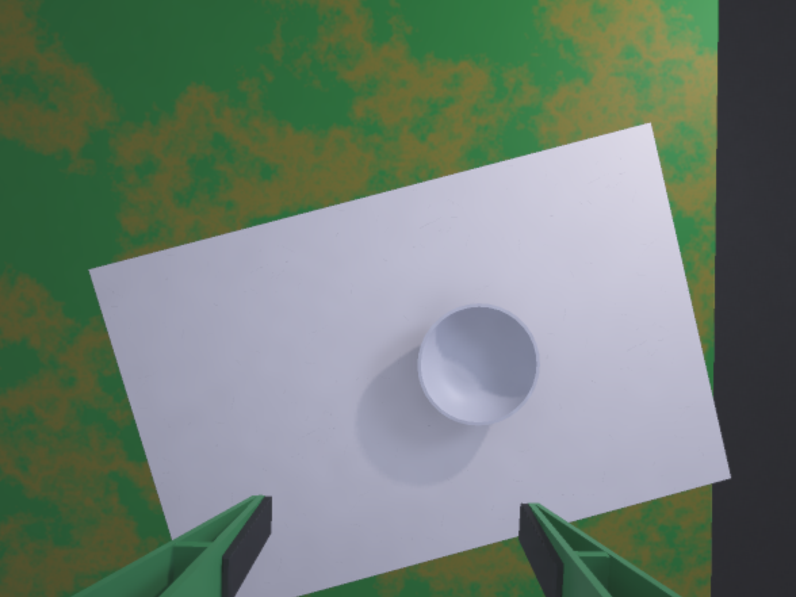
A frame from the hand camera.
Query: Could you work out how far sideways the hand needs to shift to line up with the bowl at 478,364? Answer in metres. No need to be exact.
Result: It's 0.07 metres to the right.
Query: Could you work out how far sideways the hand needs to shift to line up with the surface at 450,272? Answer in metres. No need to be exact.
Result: It's 0.04 metres to the right.
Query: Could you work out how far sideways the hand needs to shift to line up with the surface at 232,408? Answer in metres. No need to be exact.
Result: It's 0.16 metres to the left.
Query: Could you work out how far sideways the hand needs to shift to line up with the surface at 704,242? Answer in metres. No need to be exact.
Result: It's 0.29 metres to the right.
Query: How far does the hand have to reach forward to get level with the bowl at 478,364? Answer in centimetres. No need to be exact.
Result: Approximately 29 centimetres.
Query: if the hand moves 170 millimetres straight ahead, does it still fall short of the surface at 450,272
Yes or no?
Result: Yes
